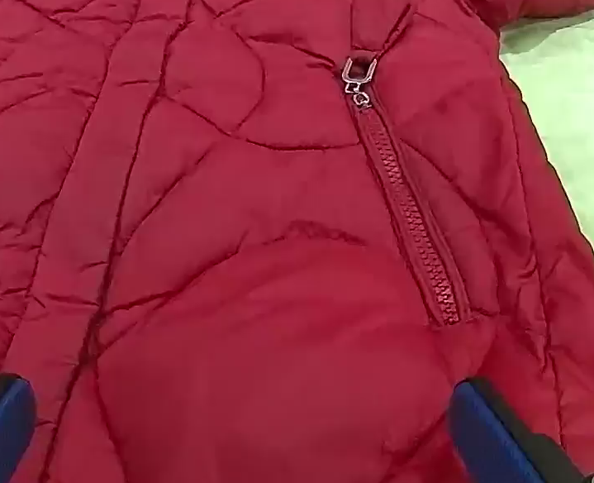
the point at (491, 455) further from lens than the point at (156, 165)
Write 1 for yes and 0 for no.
0
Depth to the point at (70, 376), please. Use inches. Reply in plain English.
7.6 inches from the camera.
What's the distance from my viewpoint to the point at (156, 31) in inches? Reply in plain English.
Close to 12.2 inches.
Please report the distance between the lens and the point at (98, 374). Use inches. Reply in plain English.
Somewhere near 7.6 inches.
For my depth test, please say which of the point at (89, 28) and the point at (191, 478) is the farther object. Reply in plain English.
Probably the point at (89, 28).
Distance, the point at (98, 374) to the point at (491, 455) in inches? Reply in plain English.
Roughly 6.2 inches.
